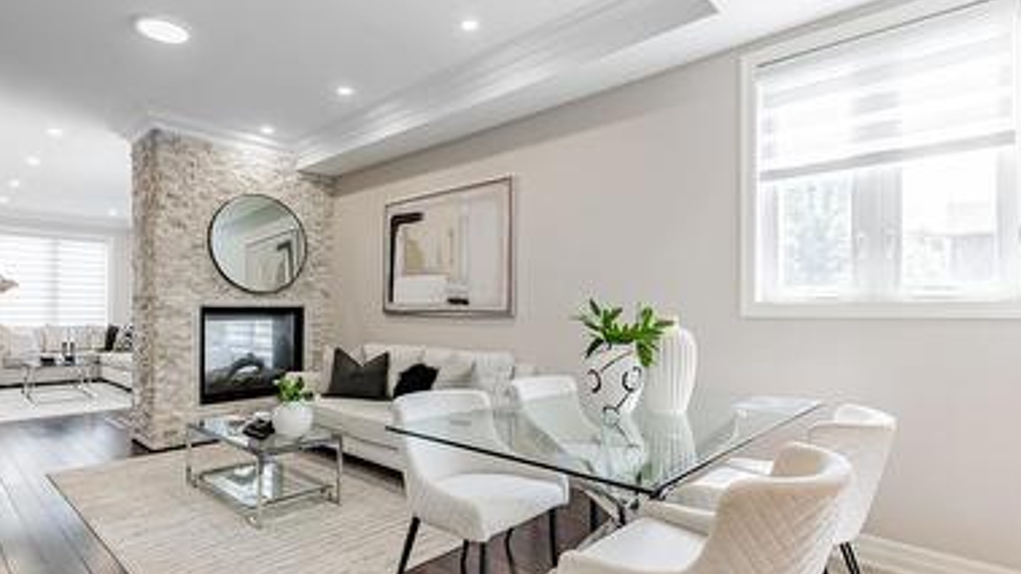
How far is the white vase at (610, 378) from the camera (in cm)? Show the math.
Edges: (614, 344), (614, 420)
Actual size ~ 29.1 cm
Size in pixels = 420 - 344 = 76 px
Focal length ~ 550 px
Depth = focal length * actual size / size in pixels = 550 * 29.1 / 76 = 210.6 cm
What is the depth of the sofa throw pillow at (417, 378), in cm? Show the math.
Edges: (395, 383), (438, 374)
Actual size ~ 32.1 cm
Size in pixels = sqrt((438 - 395)**2 + (383 - 374)**2) = 44 px
Depth = focal length * actual size / size in pixels = 550 * 32.1 / 44 = 401.2 cm
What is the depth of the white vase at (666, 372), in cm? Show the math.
Edges: (678, 321), (661, 413)
Actual size ~ 37.9 cm
Size in pixels = sqrt((678 - 661)**2 + (413 - 321)**2) = 94 px
Depth = focal length * actual size / size in pixels = 550 * 37.9 / 94 = 221.8 cm
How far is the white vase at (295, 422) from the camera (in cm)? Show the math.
Edges: (271, 418), (314, 418)
Actual size ~ 25.3 cm
Size in pixels = 314 - 271 = 43 px
Depth = focal length * actual size / size in pixels = 550 * 25.3 / 43 = 323.6 cm
